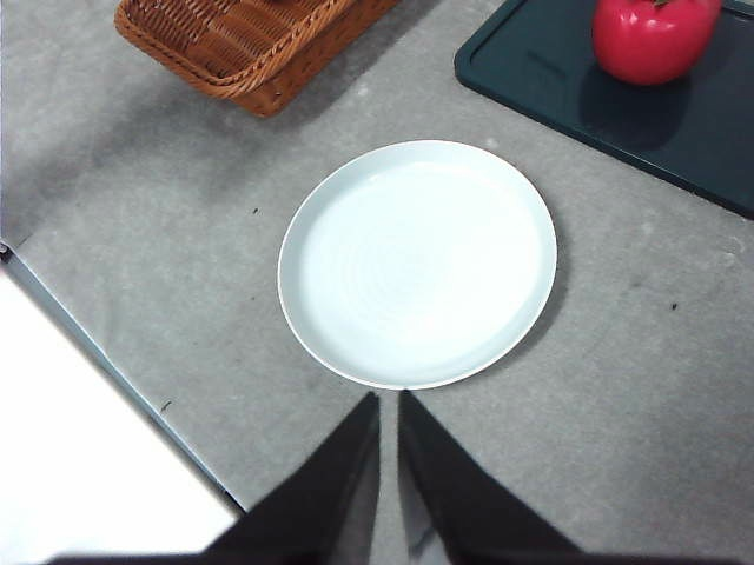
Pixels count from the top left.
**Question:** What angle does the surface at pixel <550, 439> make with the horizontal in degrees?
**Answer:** 0

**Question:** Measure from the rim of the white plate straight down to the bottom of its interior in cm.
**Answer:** 1.3

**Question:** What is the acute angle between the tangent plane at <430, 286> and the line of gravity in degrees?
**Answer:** 90

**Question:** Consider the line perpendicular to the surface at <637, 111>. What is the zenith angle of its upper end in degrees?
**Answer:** 2

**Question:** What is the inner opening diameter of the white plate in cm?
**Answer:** 17.7

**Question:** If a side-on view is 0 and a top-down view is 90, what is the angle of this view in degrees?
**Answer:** 61

